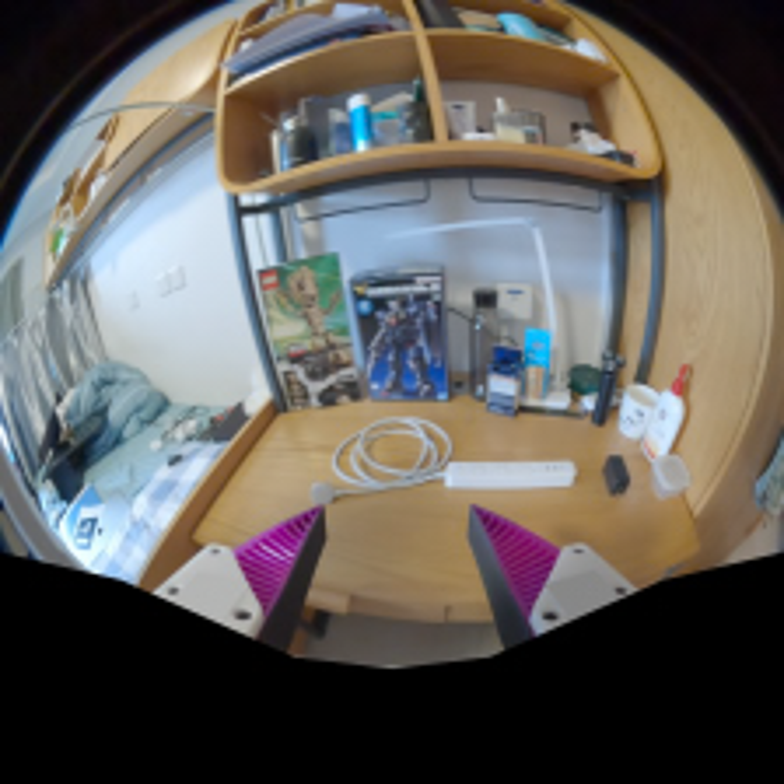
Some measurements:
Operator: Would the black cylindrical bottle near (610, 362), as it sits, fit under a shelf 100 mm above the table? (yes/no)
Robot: no
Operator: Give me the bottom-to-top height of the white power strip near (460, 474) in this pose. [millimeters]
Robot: Its top is 29 mm up.
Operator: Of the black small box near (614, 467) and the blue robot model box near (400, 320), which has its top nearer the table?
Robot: The black small box is less tall.
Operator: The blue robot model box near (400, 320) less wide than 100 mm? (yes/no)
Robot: no
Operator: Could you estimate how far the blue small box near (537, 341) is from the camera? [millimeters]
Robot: Looks like 571 mm.
